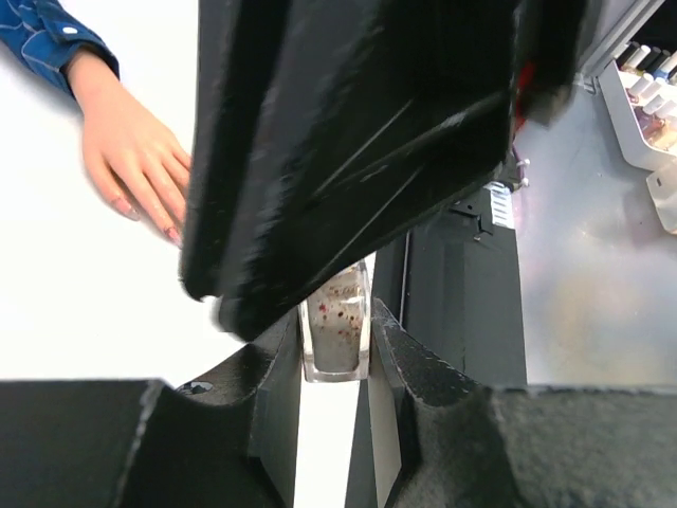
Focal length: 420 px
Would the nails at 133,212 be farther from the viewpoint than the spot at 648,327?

no

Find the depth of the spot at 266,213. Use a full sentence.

From the lens, the spot at 266,213 is about 7.6 cm away.

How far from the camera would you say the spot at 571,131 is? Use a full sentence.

The image puts the spot at 571,131 at a depth of 63.0 cm.

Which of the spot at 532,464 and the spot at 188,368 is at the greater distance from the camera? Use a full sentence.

Out of the spot at 532,464 and the spot at 188,368, the one further from the camera is the spot at 188,368.

